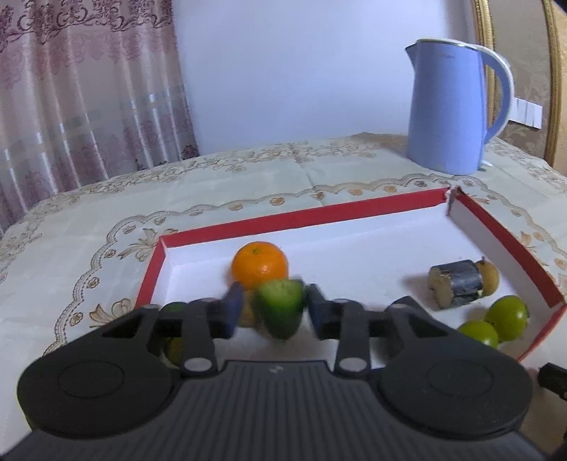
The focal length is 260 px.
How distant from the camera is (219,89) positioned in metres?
1.035

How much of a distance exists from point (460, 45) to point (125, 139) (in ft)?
3.438

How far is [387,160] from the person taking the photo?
0.429 m

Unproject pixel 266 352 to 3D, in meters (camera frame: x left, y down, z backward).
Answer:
(0.007, 0.084, -0.160)

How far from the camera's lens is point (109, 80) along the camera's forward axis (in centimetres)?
71.2

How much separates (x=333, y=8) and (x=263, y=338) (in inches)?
41.66

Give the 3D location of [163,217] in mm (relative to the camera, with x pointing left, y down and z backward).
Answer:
(151, -11, -332)

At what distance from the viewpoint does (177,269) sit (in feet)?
0.779

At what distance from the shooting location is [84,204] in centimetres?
41.5

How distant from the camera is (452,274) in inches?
6.07

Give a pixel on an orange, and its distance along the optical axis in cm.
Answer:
(259,262), 18.3 cm

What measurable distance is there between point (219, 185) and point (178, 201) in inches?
2.69

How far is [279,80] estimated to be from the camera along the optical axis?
3.129 feet

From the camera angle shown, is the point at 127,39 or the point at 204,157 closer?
the point at 204,157

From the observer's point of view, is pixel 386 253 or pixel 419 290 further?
pixel 386 253

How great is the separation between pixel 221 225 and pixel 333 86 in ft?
2.965

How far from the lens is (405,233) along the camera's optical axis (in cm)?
24.4

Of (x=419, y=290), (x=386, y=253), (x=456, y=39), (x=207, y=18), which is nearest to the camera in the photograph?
(x=419, y=290)
